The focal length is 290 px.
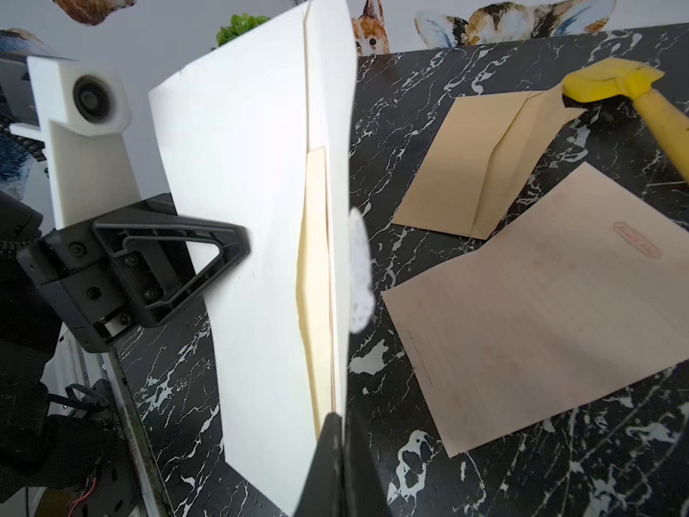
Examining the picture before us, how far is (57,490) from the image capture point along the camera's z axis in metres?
0.306

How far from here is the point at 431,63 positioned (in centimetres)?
49.5

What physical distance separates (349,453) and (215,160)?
136 mm

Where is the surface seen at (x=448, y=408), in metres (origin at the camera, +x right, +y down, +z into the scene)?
(0.081, 0.108, 0.222)

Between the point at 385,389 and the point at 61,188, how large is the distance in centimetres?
24.9

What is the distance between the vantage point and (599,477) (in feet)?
0.569

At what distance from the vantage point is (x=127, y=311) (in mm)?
162

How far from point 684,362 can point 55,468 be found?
533mm

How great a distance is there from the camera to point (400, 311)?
27.7cm

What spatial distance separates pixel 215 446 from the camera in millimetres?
291

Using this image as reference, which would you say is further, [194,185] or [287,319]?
[194,185]

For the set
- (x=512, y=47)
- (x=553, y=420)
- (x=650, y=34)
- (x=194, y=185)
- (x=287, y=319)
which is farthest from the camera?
(x=512, y=47)

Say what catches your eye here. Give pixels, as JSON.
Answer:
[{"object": "letter paper", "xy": [316, 278]}]

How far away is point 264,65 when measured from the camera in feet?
0.391

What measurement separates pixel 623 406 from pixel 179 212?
0.980 ft

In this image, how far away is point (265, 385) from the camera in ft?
0.533

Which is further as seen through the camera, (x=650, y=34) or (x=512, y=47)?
(x=512, y=47)

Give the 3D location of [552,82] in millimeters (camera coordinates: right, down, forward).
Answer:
(256, -201, 357)
